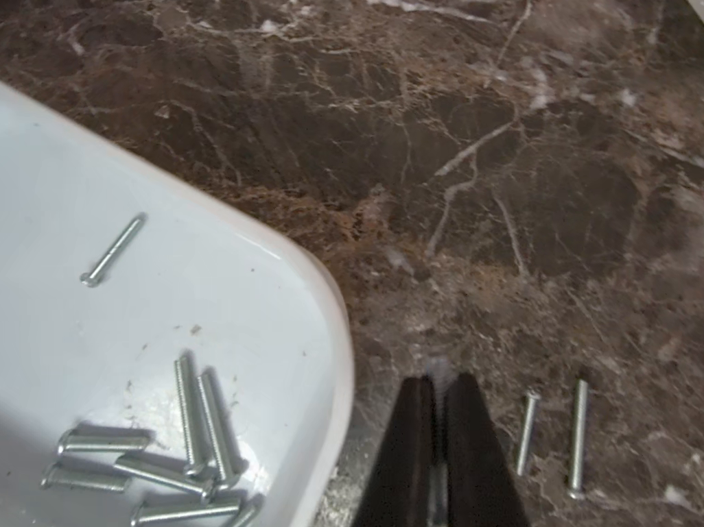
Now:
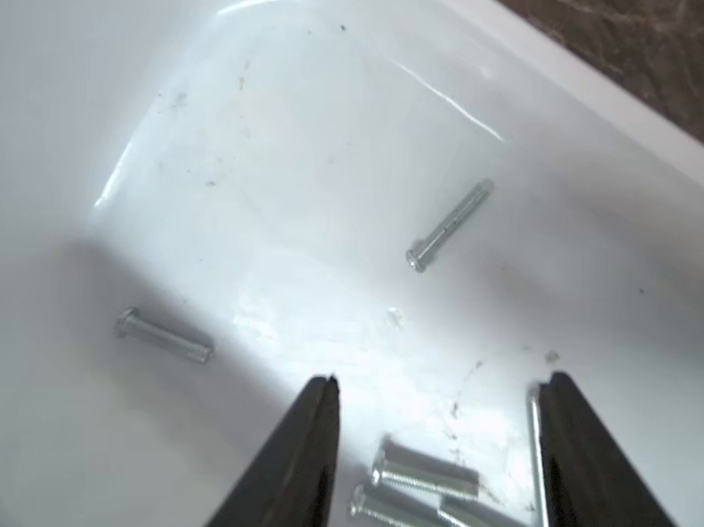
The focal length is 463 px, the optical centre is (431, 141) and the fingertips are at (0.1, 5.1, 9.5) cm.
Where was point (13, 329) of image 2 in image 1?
out of view
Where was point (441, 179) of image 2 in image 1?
[108, 218]
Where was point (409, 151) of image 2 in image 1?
[84, 202]
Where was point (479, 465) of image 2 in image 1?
[150, 424]
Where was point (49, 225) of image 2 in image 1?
out of view
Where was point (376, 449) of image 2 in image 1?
[66, 430]
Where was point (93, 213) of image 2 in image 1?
out of view
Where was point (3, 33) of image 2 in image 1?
out of view
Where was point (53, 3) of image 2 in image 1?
out of view
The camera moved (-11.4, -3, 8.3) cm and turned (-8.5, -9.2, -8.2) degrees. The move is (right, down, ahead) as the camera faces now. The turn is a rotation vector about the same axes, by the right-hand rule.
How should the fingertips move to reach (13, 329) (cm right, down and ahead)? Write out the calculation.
In image 1: out of view, so can't triangulate
Depth by eye ≈ 14.3 cm
Right of the camera ≈ -13.0 cm
Down from the camera ≈ 5.5 cm
Offset = (right, down, depth) − fingertips = (-13.0, 5.5, 14.3) − (0.1, 5.1, 9.5) = (-13.1, 0.4, 4.8) cm
Between the fingers? no
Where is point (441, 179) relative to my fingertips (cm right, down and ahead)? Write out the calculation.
In image 1: (108, 218)
Lens distortion: small
Without the rotation = (108, 218) rotated by (8.5, 9.2, 8.2) degrees = (208, 108)
Shift in x = 208 − 441 = -233 px
Pixels from centre = 208 − 431 = -223 px
Depth = (focal length × move right − pixels from centre × move ahead) ÷ shift = (463 × (-11.4) − (-223) × 8.3) ÷ (-233) = (-5278.2 − (-1850.9)) ÷ (-233) = -3427.3 ÷ (-233) = 14.7 cm
Right of the camera = (x − centre x) × depth ÷ focal length = (441 − 431) × 14.7 ÷ 463 = 0.3 cm
Down from the camera = (y − centre y) × depth ÷ focal length = (179 − 141) × 14.7 ÷ 463 = 1.2 cm
Offset = (right, down, depth) − fingertips = (0.3, 1.2, 14.7) − (0.1, 5.1, 9.5) = (0.2, -3.9, 5.2) cm
Between the fingers? no
